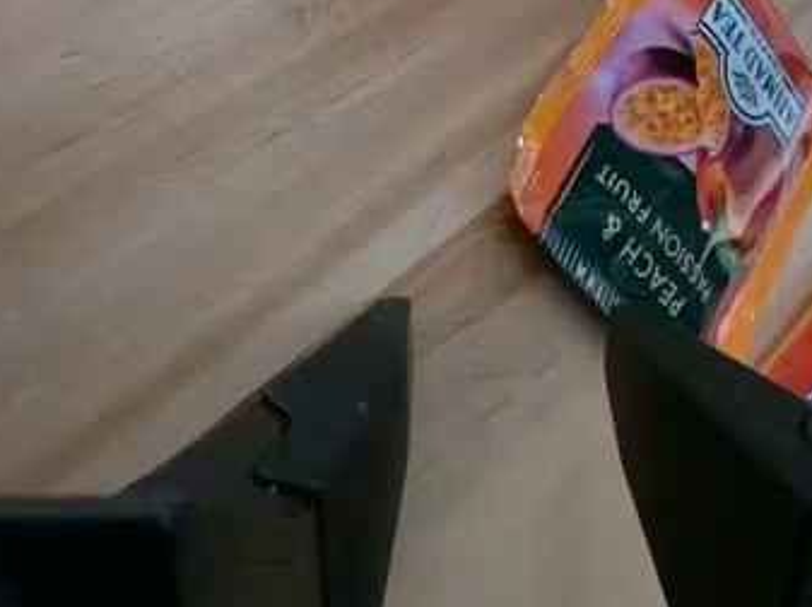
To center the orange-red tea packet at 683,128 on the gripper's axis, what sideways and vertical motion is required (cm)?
You'd move 3.0 centimetres to the right and 2.2 centimetres up.
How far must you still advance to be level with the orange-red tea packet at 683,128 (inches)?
Approx. 1.4 inches.
